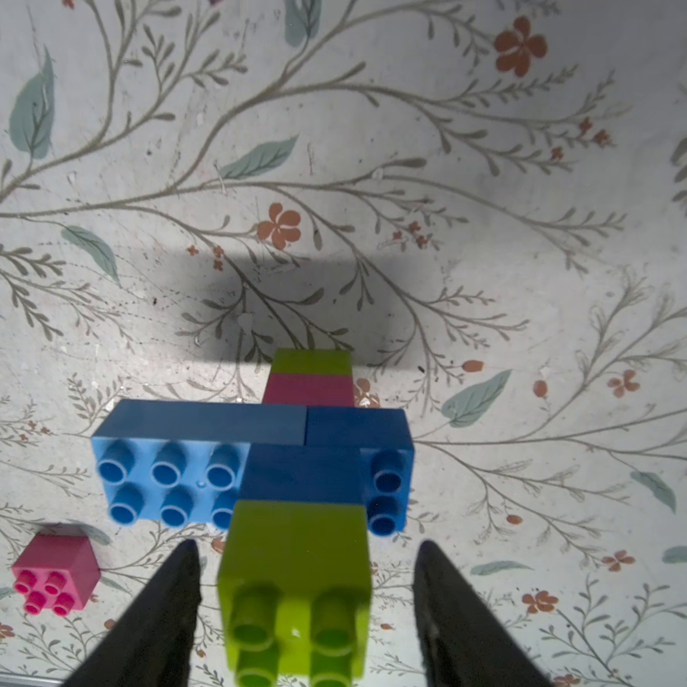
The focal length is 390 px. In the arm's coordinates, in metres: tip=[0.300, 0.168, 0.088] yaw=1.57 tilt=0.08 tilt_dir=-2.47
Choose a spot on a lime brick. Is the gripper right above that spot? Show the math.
Lime brick: at (295, 559)
Going straight down, the gripper lands at: (313, 561)
Error right in the image ≈ -0.003 m
Error up in the image ≈ 0.013 m
Image right, in the arm's axes = (cos(yaw), sin(yaw)) = (cos(1.57), sin(1.57)) = (0.001, 1.000)
Image up, in the arm's axes = (-sin(yaw), cos(yaw)) = (-1.000, 0.001)
Move = error right · image right + error up · image up = -0.003 · (0.001, 1.000) + 0.013 · (-1.000, 0.001) = (-0.013, -0.003) m
New position = tip + move = (0.300, 0.168) + (-0.013, -0.003) = (0.287, 0.165) m
Distance to move = √((-0.013)² + (-0.003)²) = 0.013 m
Lined up (within 0.02 m)? 0.013 < 0.02, so yes
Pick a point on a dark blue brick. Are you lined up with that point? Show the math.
Dark blue brick: at (301, 481)
Going straight down, the gripper lands at: (313, 561)
Error right in the image ≈ -0.003 m
Error up in the image ≈ 0.014 m
Image right, in the arm's axes = (cos(yaw), sin(yaw)) = (cos(1.57), sin(1.57)) = (0.001, 1.000)
Image up, in the arm's axes = (-sin(yaw), cos(yaw)) = (-1.000, 0.001)
Move = error right · image right + error up · image up = -0.003 · (0.001, 1.000) + 0.014 · (-1.000, 0.001) = (-0.014, -0.003) m
New position = tip + move = (0.300, 0.168) + (-0.014, -0.003) = (0.286, 0.165) m
Distance to move = √((-0.014)² + (-0.003)²) = 0.014 m
Lined up (within 0.02 m)? 0.014 < 0.02, so yes
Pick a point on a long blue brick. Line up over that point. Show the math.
Long blue brick: at (169, 476)
Going straight down, the gripper lands at: (313, 561)
Error right in the image ≈ -0.043 m
Error up in the image ≈ 0.005 m
Image right, in the arm's axes = (cos(yaw), sin(yaw)) = (cos(1.57), sin(1.57)) = (0.001, 1.000)
Image up, in the arm's axes = (-sin(yaw), cos(yaw)) = (-1.000, 0.001)
Move = error right · image right + error up · image up = -0.043 · (0.001, 1.000) + 0.005 · (-1.000, 0.001) = (-0.005, -0.043) m
New position = tip + move = (0.300, 0.168) + (-0.005, -0.043) = (0.295, 0.125) m
Distance to move = √((-0.005)² + (-0.043)²) = 0.043 m
Lined up to begin with (within 0.02 m)? 0.043 ≥ 0.02, so no
